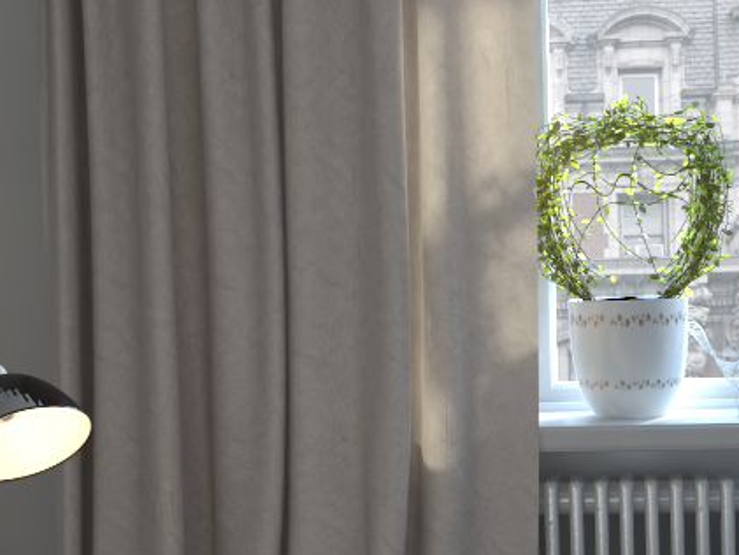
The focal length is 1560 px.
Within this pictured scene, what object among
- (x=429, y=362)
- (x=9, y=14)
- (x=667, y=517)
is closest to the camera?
(x=429, y=362)

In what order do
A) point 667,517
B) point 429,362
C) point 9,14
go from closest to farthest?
point 429,362, point 667,517, point 9,14

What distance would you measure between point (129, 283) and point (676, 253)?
3.12ft

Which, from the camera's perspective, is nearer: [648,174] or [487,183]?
[487,183]

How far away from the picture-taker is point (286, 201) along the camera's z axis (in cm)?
261

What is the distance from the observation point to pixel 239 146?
2652 millimetres

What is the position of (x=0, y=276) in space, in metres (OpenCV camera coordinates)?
(-0.69, 0.00, 2.98)

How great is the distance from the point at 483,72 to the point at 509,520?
0.75 meters

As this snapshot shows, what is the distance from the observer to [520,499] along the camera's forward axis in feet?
8.57

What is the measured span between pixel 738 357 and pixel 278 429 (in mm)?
885

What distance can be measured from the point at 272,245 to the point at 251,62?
0.31m

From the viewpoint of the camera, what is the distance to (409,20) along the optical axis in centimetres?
266

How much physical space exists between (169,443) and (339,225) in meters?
0.46

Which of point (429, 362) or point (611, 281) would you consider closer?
point (429, 362)

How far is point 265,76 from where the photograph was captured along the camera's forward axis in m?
2.62

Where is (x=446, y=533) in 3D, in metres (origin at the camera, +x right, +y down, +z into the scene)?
(0.13, 0.42, 2.56)

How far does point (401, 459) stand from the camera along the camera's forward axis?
2.54m

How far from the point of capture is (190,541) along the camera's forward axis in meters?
2.68

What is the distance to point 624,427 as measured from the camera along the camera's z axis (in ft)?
8.52

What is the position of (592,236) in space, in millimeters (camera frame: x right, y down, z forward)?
(418, -78, 2905)

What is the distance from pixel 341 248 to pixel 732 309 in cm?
77

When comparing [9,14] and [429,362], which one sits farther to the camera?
[9,14]

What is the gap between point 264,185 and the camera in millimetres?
2615
